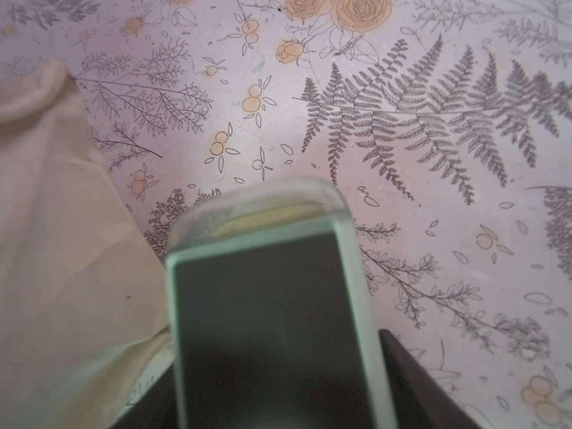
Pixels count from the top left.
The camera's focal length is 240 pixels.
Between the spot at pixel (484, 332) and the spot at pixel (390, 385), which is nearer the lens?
The spot at pixel (390, 385) is nearer the lens.
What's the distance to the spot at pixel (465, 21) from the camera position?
The camera is 14.8 cm from the spot at pixel (465, 21).
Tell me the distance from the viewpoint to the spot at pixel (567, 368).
10.7 cm or so.
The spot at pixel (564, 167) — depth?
The depth is 12.2 cm.
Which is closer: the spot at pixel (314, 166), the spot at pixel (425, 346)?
The spot at pixel (425, 346).
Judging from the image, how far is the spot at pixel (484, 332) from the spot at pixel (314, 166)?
About 11.8 cm, straight-line.
